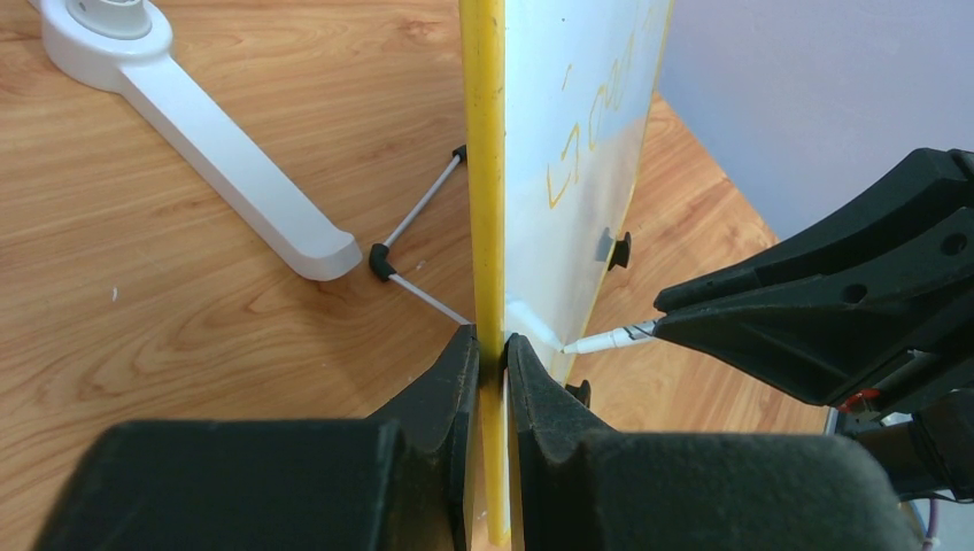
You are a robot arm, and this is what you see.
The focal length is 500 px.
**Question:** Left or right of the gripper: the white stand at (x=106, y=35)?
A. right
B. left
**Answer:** B.

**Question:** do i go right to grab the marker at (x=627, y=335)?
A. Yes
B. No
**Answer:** A.

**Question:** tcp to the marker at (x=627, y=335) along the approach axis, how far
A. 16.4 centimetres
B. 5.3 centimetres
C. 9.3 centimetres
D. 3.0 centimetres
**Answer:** B.

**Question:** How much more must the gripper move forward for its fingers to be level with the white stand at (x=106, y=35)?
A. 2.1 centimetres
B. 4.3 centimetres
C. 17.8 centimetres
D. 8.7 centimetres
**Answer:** C.

